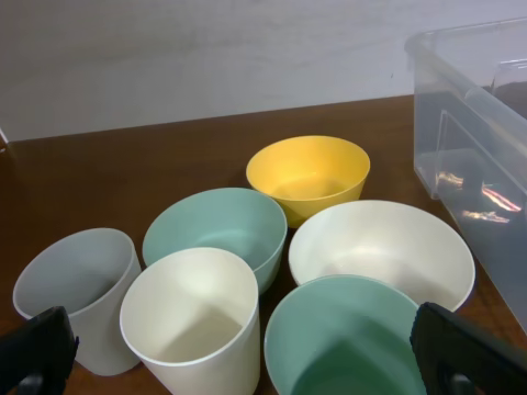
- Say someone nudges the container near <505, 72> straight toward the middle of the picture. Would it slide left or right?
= left
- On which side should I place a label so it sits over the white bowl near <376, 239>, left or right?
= right
